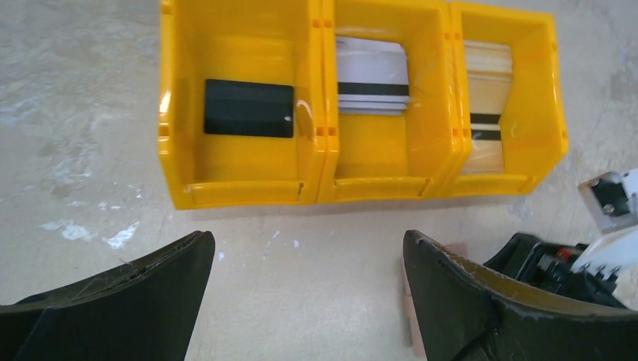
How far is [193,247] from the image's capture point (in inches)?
4.88

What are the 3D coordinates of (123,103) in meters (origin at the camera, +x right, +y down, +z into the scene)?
(-0.182, -0.073, 0.291)

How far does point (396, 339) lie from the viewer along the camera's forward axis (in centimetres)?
33.5

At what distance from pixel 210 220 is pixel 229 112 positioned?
0.10m

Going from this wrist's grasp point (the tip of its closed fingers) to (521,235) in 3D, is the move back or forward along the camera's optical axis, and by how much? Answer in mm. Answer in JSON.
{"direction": "forward", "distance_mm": 81}

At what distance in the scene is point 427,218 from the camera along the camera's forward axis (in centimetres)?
35.4

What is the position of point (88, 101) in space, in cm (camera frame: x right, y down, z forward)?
(-20.9, -7.3, 28.4)

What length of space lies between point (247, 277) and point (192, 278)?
0.19m

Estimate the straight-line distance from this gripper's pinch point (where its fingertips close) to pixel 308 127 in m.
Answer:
0.14

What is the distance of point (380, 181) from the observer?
11.59 inches

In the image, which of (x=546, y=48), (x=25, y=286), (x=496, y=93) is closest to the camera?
(x=25, y=286)

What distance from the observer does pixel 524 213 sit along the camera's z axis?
384 millimetres

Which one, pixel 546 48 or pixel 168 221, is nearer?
pixel 168 221

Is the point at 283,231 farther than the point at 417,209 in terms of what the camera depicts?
No

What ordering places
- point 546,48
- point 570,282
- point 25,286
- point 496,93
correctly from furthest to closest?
point 496,93 → point 546,48 → point 25,286 → point 570,282

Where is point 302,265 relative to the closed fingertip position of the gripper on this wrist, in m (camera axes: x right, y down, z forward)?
(-0.014, 0.056, 0.169)

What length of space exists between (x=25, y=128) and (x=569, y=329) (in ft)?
1.22

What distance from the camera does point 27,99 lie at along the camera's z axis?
0.27m

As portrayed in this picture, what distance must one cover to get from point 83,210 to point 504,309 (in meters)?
0.32

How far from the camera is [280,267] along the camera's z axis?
31.2 centimetres

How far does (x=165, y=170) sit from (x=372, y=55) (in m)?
0.23

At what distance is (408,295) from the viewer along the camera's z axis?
340mm

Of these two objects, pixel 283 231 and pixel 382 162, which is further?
pixel 382 162

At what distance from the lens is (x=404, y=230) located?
1.135 feet

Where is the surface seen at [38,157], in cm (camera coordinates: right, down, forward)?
(-24.2, -2.2, 27.2)

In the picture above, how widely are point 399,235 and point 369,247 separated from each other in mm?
35

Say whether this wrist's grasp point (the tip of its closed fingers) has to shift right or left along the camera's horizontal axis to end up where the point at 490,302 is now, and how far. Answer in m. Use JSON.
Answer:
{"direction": "right", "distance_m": 0.046}
